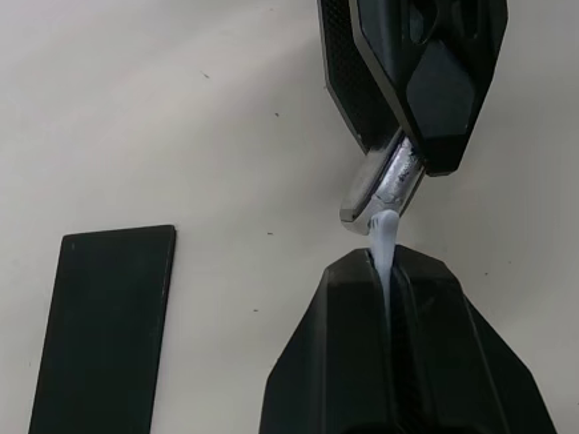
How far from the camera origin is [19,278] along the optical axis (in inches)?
9.73

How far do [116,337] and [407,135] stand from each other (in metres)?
0.15

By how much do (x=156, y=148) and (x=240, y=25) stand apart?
0.07 m

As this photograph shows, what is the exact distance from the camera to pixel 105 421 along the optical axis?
7.77 inches

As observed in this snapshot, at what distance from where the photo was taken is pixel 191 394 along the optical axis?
18.7cm

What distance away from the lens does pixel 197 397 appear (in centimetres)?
18.5

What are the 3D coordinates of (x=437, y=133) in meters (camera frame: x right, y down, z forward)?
(0.026, -0.015, 0.092)

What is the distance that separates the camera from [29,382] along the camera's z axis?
0.23 metres

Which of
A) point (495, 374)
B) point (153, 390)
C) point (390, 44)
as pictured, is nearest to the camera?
point (495, 374)

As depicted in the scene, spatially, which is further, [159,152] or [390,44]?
[159,152]

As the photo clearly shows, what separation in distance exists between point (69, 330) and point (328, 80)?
0.504 feet

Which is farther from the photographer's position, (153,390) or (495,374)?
(153,390)

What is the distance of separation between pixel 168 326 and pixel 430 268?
0.14 metres

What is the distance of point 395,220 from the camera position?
98mm

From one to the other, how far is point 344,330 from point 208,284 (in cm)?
13.6

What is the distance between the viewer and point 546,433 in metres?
0.06

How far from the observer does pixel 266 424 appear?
2.57 inches

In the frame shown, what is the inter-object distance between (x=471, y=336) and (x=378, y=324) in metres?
0.01

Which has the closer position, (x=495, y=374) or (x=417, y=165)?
(x=495, y=374)

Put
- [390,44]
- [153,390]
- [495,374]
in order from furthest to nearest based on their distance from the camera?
1. [153,390]
2. [390,44]
3. [495,374]

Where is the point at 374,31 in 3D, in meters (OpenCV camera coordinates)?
(0.015, -0.032, 0.089)

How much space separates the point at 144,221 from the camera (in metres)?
0.22

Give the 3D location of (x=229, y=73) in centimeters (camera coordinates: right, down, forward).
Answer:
(-2.6, -6.1, 22.6)
